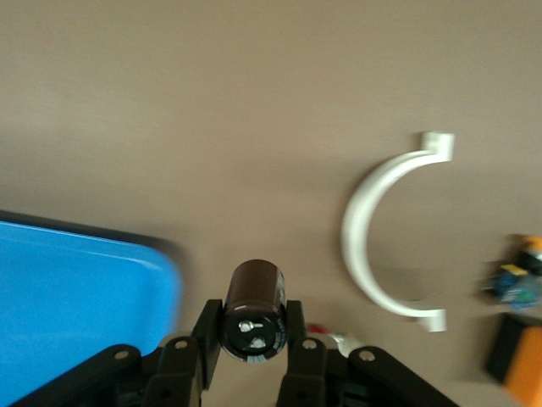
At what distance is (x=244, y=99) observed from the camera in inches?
11.36

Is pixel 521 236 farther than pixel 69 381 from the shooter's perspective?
Yes

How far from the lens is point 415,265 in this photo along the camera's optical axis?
0.341m

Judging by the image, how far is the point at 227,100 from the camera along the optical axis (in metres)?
0.287

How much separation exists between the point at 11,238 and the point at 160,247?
11.2 centimetres

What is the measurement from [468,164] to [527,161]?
0.221 ft

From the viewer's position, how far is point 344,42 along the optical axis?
11.50 inches

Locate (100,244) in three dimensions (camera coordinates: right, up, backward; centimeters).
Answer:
(-13.9, -3.0, -26.3)

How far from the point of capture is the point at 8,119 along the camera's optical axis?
0.265 meters

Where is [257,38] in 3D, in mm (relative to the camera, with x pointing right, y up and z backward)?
(-14, 145, -281)

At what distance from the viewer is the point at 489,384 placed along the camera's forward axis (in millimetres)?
383

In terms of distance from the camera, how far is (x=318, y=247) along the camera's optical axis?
0.322m

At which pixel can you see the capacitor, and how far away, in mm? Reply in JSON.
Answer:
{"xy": [252, 312], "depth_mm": 137}

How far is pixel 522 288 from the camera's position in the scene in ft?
1.141

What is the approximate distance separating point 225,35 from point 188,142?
0.096 metres

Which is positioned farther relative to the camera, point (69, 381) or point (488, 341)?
point (488, 341)

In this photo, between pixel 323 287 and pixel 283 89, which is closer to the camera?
pixel 283 89

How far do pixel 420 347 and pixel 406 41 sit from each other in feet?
1.034
